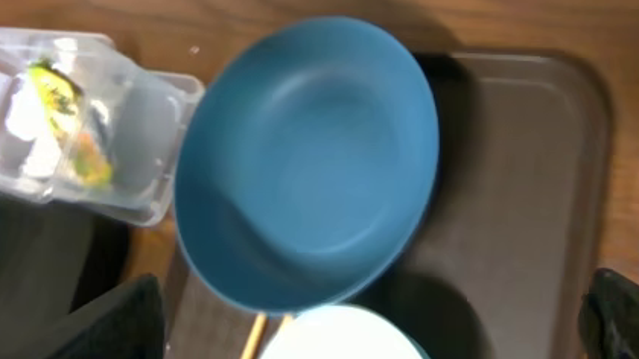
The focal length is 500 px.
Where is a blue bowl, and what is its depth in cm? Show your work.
Position in the image: (306, 166)
Edges: (306, 20), (306, 308)
Apparent size = 308 - 20 = 288 px
Actual size ≈ 19.5 cm
Distance from the camera = focal length * actual size / apparent size = 500 * 19.5 / 288 = 33.9 cm
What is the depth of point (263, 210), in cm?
37.2
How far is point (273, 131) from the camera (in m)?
0.387
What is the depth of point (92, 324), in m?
0.073
